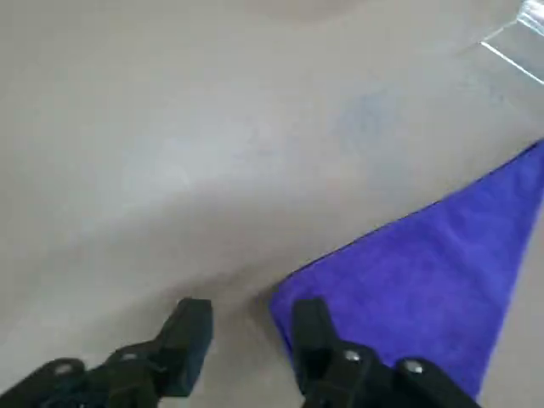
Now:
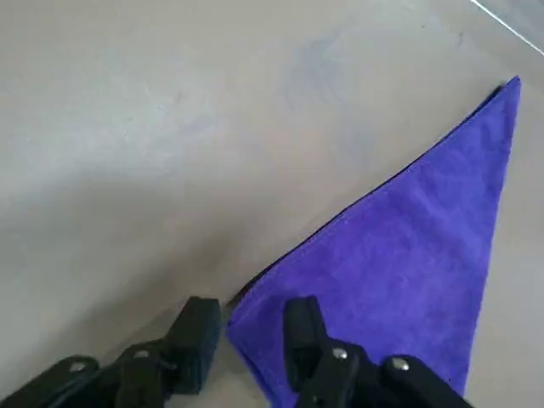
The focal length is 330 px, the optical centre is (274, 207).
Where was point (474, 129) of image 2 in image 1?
[506, 176]
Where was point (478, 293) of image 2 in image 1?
[497, 324]
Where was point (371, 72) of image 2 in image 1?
[411, 122]
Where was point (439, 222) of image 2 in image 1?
[461, 252]
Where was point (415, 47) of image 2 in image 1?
[454, 103]
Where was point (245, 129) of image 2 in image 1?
[303, 160]
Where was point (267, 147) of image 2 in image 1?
[318, 174]
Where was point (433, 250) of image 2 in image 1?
[453, 276]
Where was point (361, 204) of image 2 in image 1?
[390, 227]
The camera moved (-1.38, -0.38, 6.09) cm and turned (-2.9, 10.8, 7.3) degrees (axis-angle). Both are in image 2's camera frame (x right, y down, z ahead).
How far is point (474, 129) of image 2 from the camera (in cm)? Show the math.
Same point in image 1: (506, 176)
Lens distortion: small
With the camera's turn undone = (506, 176) rotated by (2.9, -10.8, -7.3) degrees = (418, 140)
Parallax in x = 418 - 474 = -56 px
Pixels from centre = 418 - 274 = 144 px
Depth = (focal length * move right - pixels from centre * move ahead) / parallax = (330 * (-1.38) - 144 * 6.09) / (-56) = (-455.4 - 876.96) / (-56) = -1332.36 / (-56) = 23.8 cm
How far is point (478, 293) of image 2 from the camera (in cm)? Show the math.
Same point in image 1: (497, 324)
Lens distortion: small
With the camera's turn undone = (497, 324) rotated by (2.9, -10.8, -7.3) degrees = (424, 273)
Parallax in x = 424 - 478 = -54 px
Pixels from centre = 424 - 274 = 150 px
Depth = (focal length * move right - pixels from centre * move ahead) / parallax = (330 * (-1.38) - 150 * 6.09) / (-54) = (-455.4 - 913.5) / (-54) = -1368.9 / (-54) = 25.4 cm
